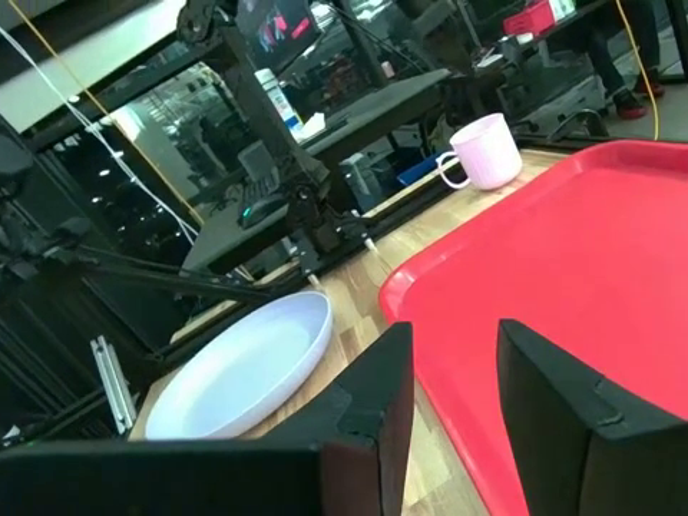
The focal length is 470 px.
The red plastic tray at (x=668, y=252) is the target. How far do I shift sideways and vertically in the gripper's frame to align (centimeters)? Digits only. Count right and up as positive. (20.6, -7.4)
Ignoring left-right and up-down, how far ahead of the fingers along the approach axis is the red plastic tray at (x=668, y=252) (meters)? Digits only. 0.266
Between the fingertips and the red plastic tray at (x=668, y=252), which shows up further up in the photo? the red plastic tray at (x=668, y=252)
